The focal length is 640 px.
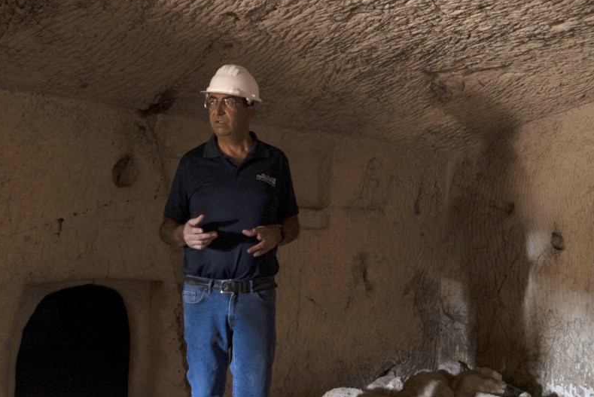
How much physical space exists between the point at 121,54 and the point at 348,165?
1.55 meters

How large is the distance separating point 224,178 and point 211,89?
1.02 ft

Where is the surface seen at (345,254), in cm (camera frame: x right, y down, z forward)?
(31, 34, 385)

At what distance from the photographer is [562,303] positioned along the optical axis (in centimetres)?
344

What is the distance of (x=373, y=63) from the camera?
3.02 metres

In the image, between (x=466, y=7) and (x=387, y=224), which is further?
(x=387, y=224)

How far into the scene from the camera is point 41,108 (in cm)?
296

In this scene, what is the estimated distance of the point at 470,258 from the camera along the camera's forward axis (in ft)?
13.5

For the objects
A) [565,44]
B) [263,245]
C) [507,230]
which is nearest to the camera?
[263,245]

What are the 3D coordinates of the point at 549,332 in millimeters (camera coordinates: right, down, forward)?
(1457, 770, 3508)

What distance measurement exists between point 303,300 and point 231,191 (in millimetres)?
1521

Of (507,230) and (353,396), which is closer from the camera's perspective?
(353,396)

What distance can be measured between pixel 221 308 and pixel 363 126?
5.86ft

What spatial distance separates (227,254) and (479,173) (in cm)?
229

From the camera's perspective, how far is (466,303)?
4126 millimetres

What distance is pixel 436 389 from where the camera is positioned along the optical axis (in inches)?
127

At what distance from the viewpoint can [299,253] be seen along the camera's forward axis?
3.66 meters

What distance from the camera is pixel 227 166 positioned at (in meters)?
2.33

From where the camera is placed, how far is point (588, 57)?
2844 millimetres

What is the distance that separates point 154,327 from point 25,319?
0.57 metres

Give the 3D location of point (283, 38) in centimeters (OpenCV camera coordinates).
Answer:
(-4, -67, 274)

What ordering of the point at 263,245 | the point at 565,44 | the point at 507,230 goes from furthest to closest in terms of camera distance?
the point at 507,230 → the point at 565,44 → the point at 263,245
